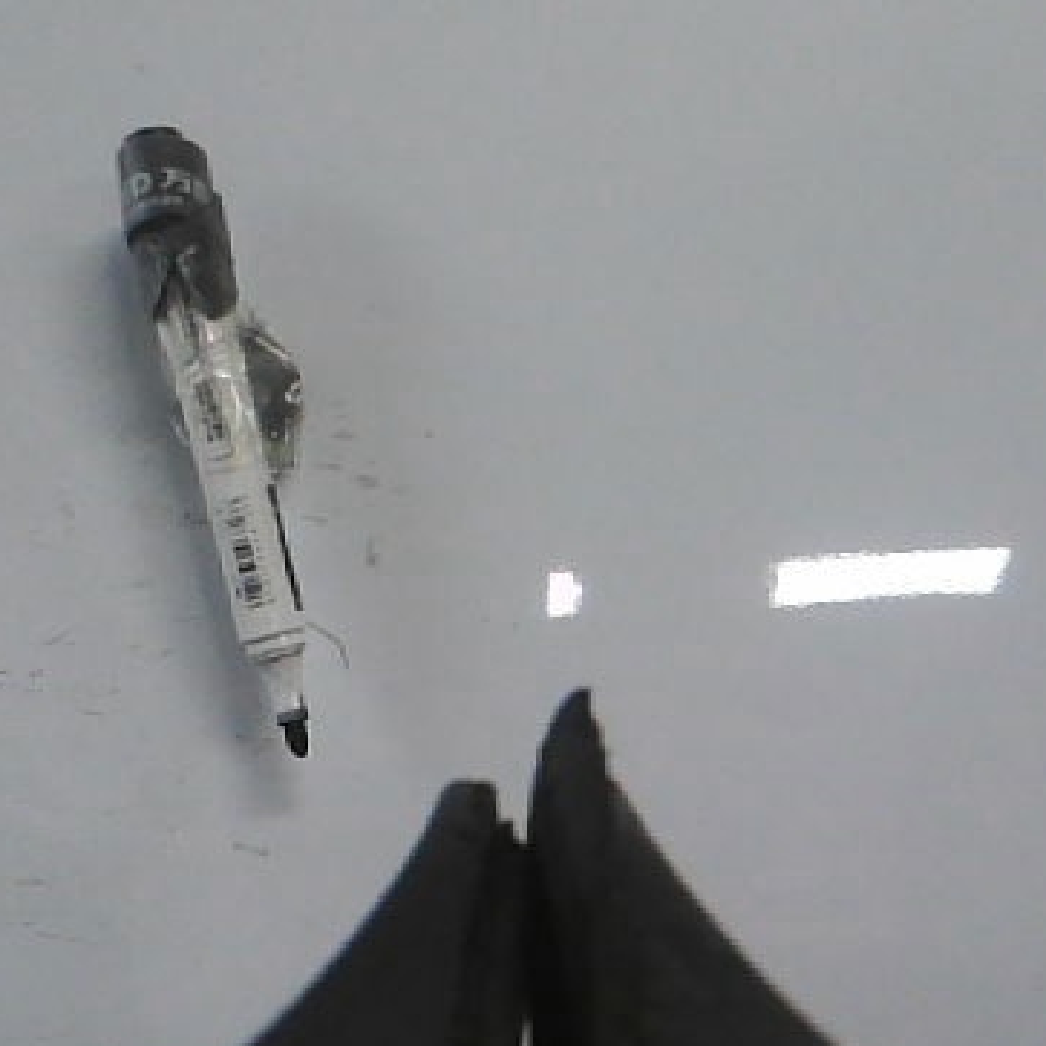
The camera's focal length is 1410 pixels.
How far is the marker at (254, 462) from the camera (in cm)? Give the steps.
Actual size: about 11.4 cm
Edges: (163, 129), (304, 643)
Apparent size = sqrt((304 - 163)^2 + (643 - 129)^2) = 533 px
Distance from the camera = focal length * actual size / apparent size = 1410 * 11.4 / 533 = 30.2 cm
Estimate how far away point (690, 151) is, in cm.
33.9
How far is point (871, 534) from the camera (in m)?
0.332
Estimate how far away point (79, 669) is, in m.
0.322
